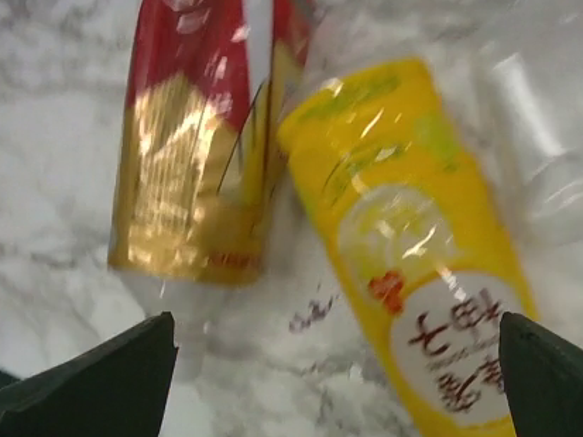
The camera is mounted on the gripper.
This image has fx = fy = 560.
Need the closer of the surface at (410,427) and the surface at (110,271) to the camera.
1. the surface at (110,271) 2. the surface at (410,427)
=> 2.
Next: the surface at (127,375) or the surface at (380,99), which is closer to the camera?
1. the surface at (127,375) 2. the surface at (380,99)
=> 1.
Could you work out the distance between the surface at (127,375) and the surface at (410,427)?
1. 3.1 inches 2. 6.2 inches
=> 2.
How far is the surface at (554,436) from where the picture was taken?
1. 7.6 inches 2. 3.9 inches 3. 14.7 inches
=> 2.
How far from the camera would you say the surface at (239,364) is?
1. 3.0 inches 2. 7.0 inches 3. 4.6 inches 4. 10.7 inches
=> 4.
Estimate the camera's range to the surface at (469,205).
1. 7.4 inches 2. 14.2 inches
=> 1.
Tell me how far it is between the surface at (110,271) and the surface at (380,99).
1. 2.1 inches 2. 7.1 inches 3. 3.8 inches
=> 2.
